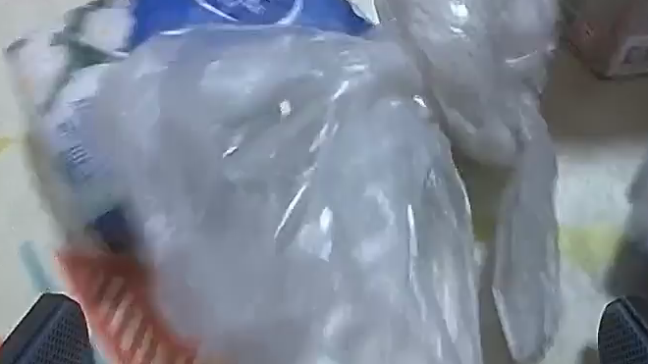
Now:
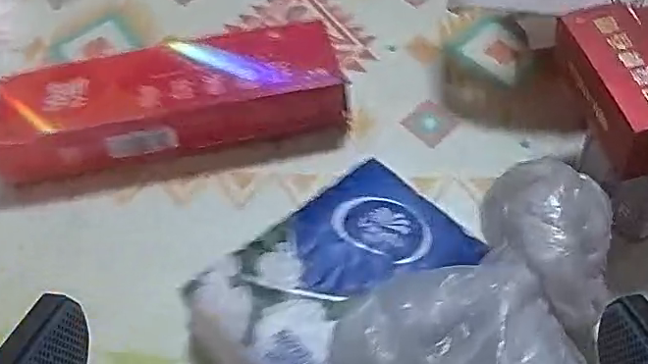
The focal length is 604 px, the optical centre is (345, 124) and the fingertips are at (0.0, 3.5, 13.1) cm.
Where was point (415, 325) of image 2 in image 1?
[218, 95]
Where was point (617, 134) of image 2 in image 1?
out of view
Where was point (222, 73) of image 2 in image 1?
out of view
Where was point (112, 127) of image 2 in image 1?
out of view
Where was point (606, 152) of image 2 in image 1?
out of view
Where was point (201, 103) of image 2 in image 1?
out of view
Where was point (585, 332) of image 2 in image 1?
[492, 167]
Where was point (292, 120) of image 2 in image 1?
out of view
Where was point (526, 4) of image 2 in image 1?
out of view
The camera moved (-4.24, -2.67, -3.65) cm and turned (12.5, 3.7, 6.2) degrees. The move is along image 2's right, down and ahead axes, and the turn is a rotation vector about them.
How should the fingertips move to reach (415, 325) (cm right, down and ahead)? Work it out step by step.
Match in image 1: (218, 95)
Lens distortion: small
Without the rotation = (218, 95) rotated by (-12.5, -3.7, -6.2) degrees = (179, 245)
Disparity in x = 179 - 415 = -236 px
Pixels from centre = 179 - 345 = -166 px
Depth = (focal length * move right - pixels from centre * move ahead) / disparity = (604 * (-4.24) - (-166) * (-3.65)) / (-236) = (-2560.96 - 605.9) / (-236) = -3166.86 / (-236) = 13.4 cm
Right of the camera ≈ 1.6 cm
Down from the camera ≈ 4.7 cm
Offset = (right, down, depth) - fingertips = (1.6, 4.7, 13.4) - (0.0, 3.5, 13.1) = (1.6, 1.2, 0.3) cm
Between the fingers? maybe
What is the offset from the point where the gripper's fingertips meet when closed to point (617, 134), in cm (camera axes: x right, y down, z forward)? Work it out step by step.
Match in image 1: out of view, so can't triangulate
Estimated depth ≈ 16.4 cm
Right of the camera ≈ 7.9 cm
Down from the camera ≈ 0.3 cm
Offset = (right, down, depth) - fingertips = (7.9, 0.3, 16.4) - (0.0, 3.5, 13.1) = (7.9, -3.2, 3.3) cm
Between the fingers? no
